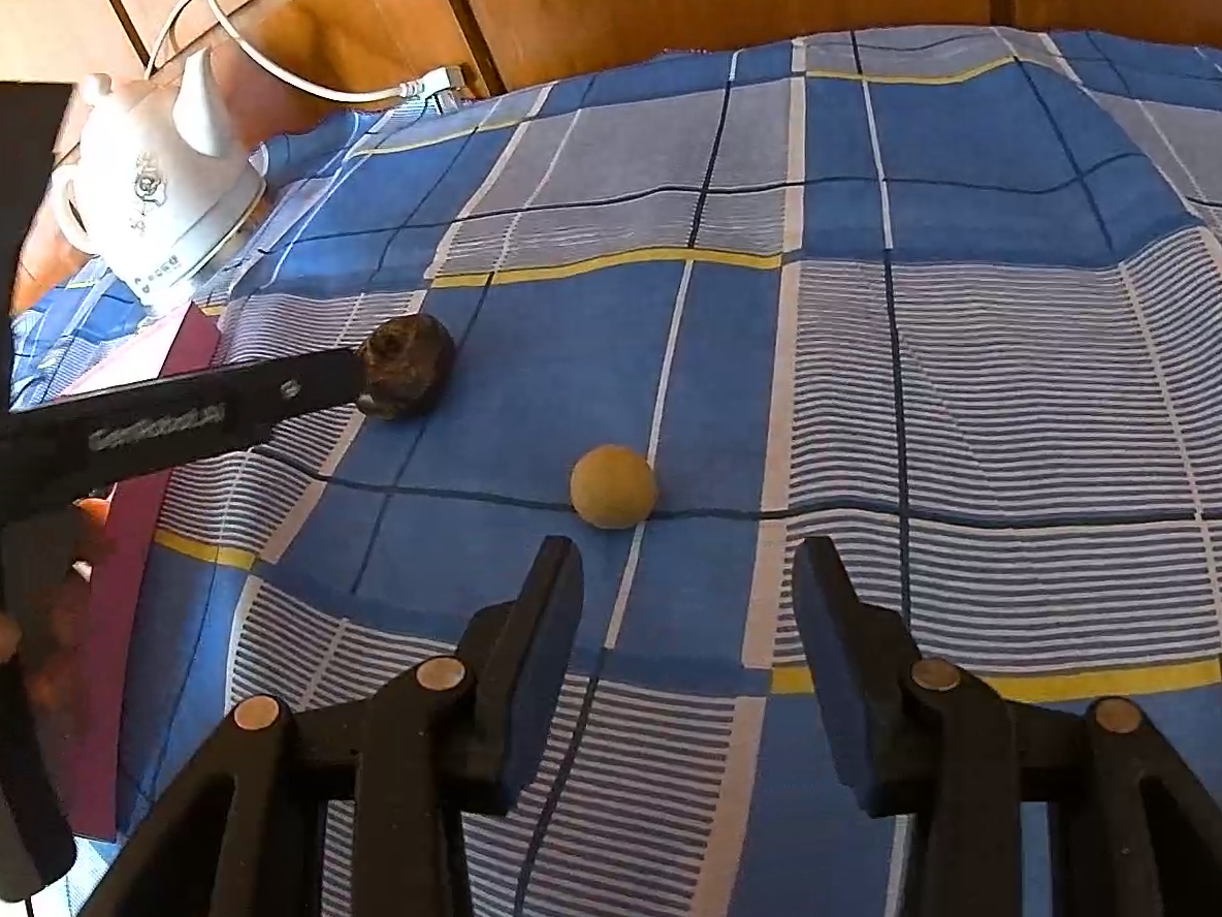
The breadth of the small yellow round fruit is about 1.0 inches.
The small yellow round fruit sits 6.8 inches from the camera.
The vector from the small yellow round fruit at pixel column 610, row 489 to the blue checked cloth at pixel column 1132, row 358 has a length of 6.9 inches.
